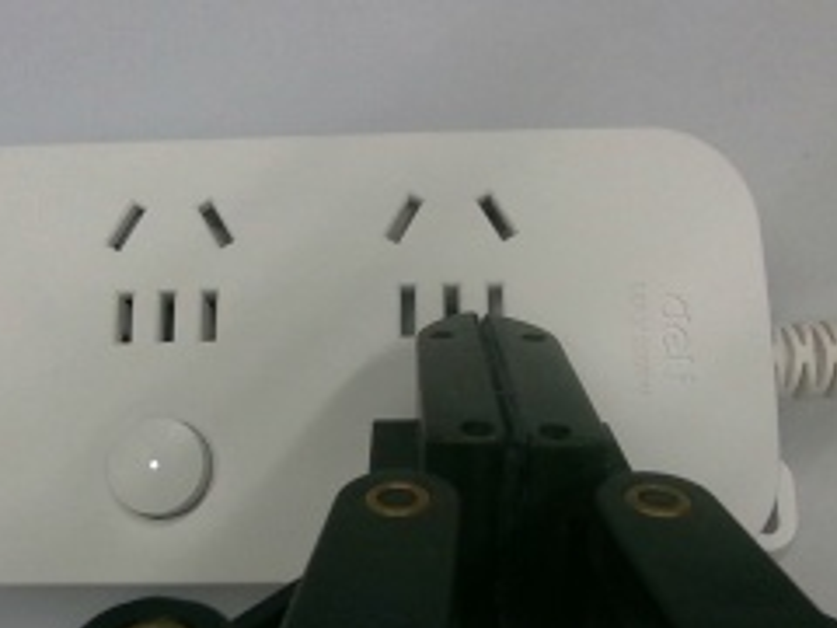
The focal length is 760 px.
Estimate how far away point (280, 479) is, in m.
0.109
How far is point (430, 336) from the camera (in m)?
0.103
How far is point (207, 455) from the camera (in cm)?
10.9
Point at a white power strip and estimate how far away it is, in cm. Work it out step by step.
Pixel: (54, 357)
Endpoints: (228, 144), (241, 580)
Apparent size = sqrt((241 - 228)^2 + (580 - 144)^2) = 436 px
Real size ≈ 6.7 cm
Depth = focal length * real size / apparent size = 760 * 6.7 / 436 = 11.7 cm
